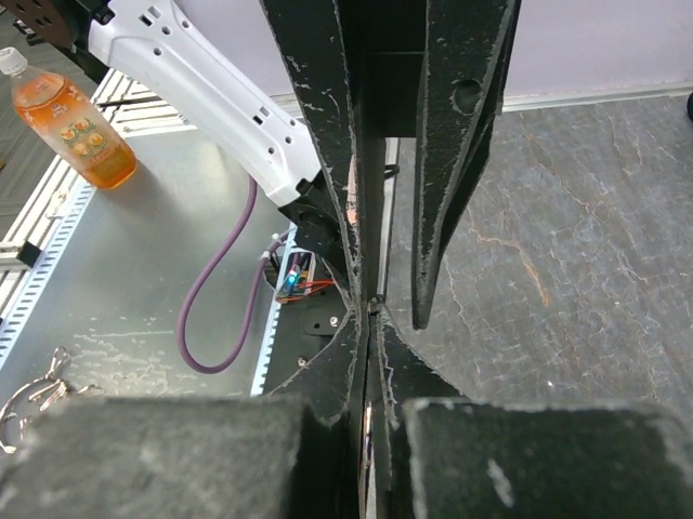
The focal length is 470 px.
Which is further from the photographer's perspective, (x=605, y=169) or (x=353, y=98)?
(x=605, y=169)

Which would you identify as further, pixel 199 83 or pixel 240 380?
pixel 240 380

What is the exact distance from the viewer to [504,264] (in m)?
0.489

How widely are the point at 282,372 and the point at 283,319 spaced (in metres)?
0.061

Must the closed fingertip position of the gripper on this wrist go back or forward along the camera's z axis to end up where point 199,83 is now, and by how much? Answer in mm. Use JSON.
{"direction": "forward", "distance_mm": 231}

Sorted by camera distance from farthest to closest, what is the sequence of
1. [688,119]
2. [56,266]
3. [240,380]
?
[56,266] → [688,119] → [240,380]

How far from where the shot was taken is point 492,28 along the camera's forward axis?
11.1 cm

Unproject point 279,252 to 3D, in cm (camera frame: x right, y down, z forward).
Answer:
(-8.0, -0.9, 57.8)

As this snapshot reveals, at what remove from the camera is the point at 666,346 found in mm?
401

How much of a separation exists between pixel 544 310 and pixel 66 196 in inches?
27.65

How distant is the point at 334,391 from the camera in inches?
3.10

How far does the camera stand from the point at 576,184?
51.9cm

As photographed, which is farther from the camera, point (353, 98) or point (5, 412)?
point (5, 412)

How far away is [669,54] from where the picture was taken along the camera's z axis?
1.931 feet

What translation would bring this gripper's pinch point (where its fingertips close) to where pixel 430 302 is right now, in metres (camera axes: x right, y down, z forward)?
(0.021, -0.003, 0.009)

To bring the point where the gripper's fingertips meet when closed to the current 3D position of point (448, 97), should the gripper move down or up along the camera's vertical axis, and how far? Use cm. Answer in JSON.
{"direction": "up", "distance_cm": 6.1}

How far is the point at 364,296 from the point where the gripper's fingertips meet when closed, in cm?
0.8

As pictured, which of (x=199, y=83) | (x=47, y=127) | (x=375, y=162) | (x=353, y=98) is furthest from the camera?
(x=47, y=127)

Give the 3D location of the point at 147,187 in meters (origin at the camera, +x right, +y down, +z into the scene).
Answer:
(-0.290, -0.106, 0.703)

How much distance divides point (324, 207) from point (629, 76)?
1.666 ft

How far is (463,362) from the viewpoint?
17.48 inches

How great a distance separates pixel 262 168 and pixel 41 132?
0.397 metres

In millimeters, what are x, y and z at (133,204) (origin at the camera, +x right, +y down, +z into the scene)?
(-305, -79, 691)

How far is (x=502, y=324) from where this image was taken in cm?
45.4

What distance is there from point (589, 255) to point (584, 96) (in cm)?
25.2

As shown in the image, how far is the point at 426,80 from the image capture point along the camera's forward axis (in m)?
0.123

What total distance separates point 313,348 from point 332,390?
41.7 centimetres
